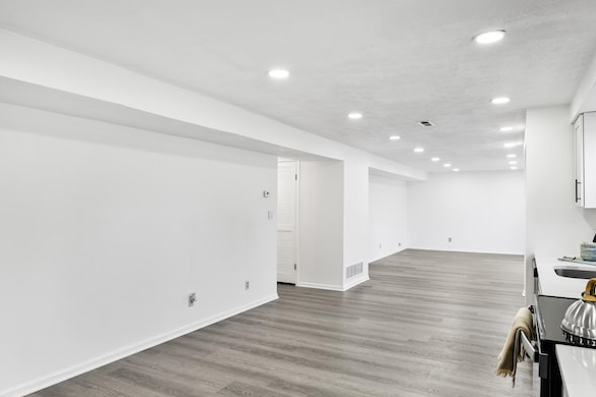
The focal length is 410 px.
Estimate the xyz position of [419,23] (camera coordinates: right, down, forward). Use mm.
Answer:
(666, -959, 2226)

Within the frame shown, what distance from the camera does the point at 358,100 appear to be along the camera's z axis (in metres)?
3.83

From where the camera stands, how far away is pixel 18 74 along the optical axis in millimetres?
2416

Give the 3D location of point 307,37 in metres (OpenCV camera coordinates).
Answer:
(0.06, -0.96, 2.43)

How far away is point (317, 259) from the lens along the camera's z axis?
22.2 feet

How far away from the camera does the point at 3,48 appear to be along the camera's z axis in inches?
92.6

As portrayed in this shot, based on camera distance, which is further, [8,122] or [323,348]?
[323,348]

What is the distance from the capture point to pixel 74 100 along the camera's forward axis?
2.84 metres

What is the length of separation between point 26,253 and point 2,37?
150cm

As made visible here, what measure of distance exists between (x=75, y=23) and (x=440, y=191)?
11197 mm

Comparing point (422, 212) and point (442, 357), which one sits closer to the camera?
point (442, 357)

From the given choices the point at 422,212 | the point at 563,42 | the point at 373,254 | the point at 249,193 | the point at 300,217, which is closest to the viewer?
the point at 563,42

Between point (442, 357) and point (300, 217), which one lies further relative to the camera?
point (300, 217)

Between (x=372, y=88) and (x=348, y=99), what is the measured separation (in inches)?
15.2

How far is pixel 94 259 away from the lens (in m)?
3.47

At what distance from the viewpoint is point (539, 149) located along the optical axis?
159 inches

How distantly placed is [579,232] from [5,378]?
498cm

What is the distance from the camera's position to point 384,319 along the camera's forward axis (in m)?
4.86

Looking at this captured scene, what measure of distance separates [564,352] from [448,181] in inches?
432

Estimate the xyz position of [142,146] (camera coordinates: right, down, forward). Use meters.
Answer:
(-1.48, -0.50, 3.90)

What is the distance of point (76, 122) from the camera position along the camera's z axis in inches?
132

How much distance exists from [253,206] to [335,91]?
235 cm

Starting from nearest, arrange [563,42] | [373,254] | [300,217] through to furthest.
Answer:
1. [563,42]
2. [300,217]
3. [373,254]
